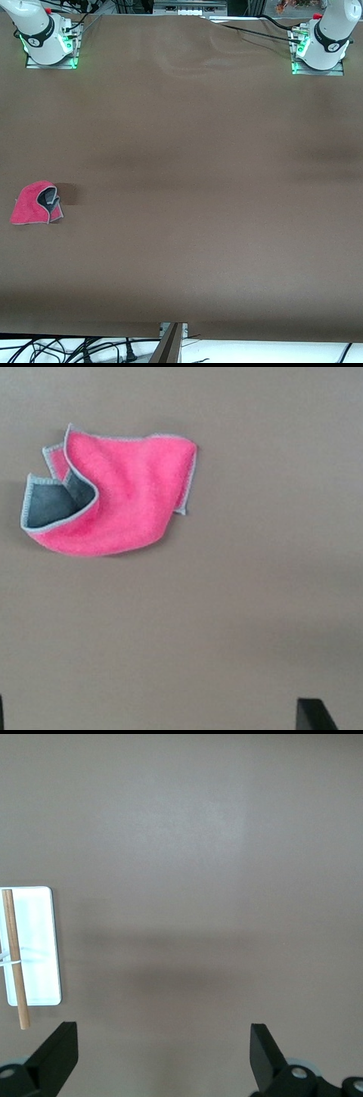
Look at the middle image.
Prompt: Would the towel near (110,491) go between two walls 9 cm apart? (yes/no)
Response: No.

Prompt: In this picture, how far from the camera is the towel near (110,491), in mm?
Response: 535

